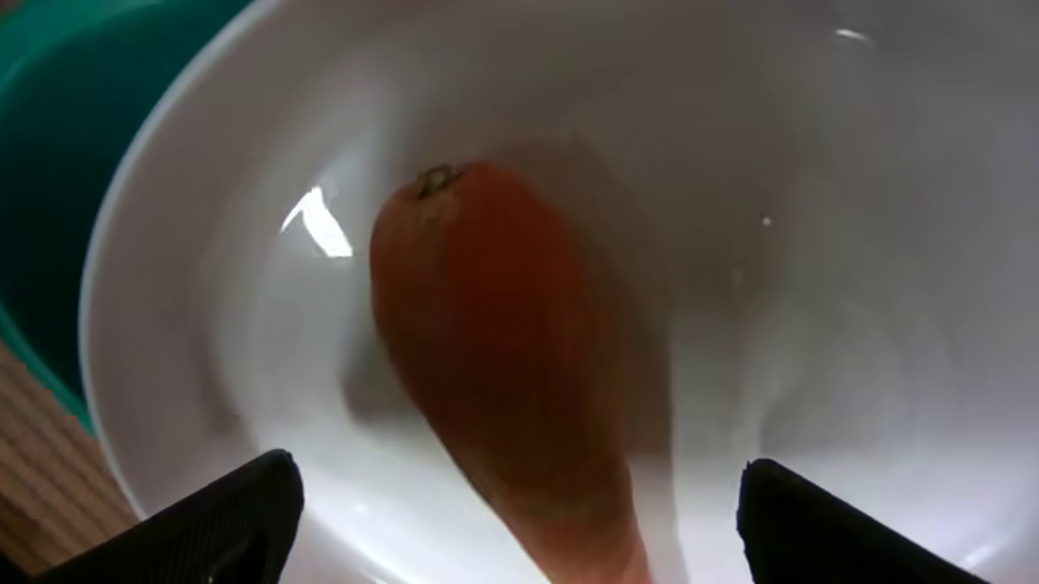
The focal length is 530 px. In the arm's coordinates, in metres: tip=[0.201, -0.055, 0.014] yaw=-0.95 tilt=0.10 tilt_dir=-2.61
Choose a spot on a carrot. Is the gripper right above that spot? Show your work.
Carrot: pixel (505, 373)
Where the gripper would land: (516, 468)
Offset right in the image ~ -0.003 m
Offset up in the image ~ 0.020 m
Image right, in the arm's axes = (cos(yaw), sin(yaw)) = (cos(-0.95), sin(-0.95)) = (0.582, -0.813)
Image up, in the arm's axes = (-sin(yaw), cos(yaw)) = (0.813, 0.582)
Move = offset right * image right + offset up * image up = -0.003 * (0.582, -0.813) + 0.020 * (0.813, 0.582) = (0.015, 0.014) m
Target = tip + move = (0.201, -0.055) + (0.015, 0.014) = (0.216, -0.041) m
Length of the move = sqrt(0.015**2 + 0.014**2) = 0.021 m
Lined up (within 0.02 m)? 0.021 >= 0.02, so no
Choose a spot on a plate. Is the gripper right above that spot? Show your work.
Plate: pixel (844, 244)
Where the gripper would land: (516, 468)
Offset right in the image ~ 0.055 m
Offset up in the image ~ 0.039 m
Image right, in the arm's axes = (cos(yaw), sin(yaw)) = (cos(-0.95), sin(-0.95)) = (0.582, -0.813)
Image up, in the arm's axes = (-sin(yaw), cos(yaw)) = (0.813, 0.582)
Move = offset right * image right + offset up * image up = 0.055 * (0.582, -0.813) + 0.039 * (0.813, 0.582) = (0.064, -0.022) m
Target = tip + move = (0.201, -0.055) + (0.064, -0.022) = (0.265, -0.077) m
Length of the move = sqrt(0.064**2 + (-0.022)**2) = 0.068 m
Lined up (within 0.02 m)? 0.068 >= 0.02, so no
